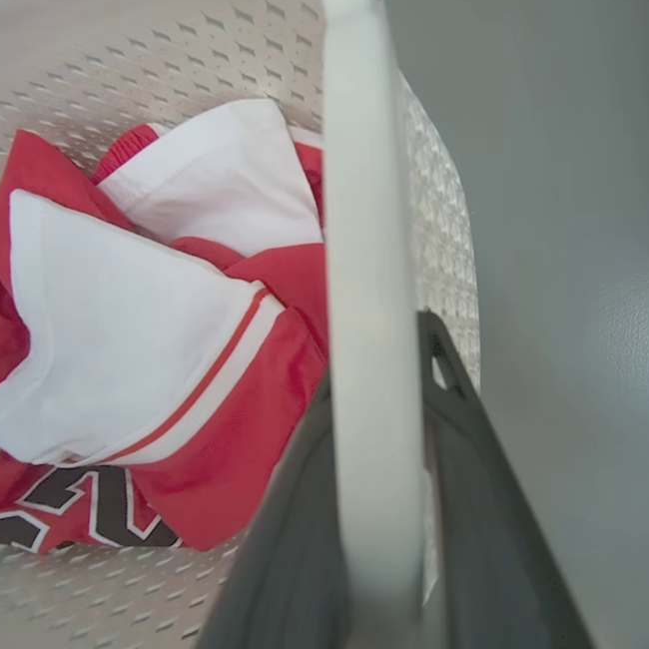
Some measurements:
What is the direct line distance between the basket at column 76, row 33 and the white garment at column 213, row 186? Report lengths in inches. Round it.
3 inches
In this picture, how far from the camera is the white garment at column 213, row 186? Report lengths in inches. Round it.
8 inches
Give me the width of the white garment at column 213, row 186, please. Report lengths in inches. Round it.
2 inches
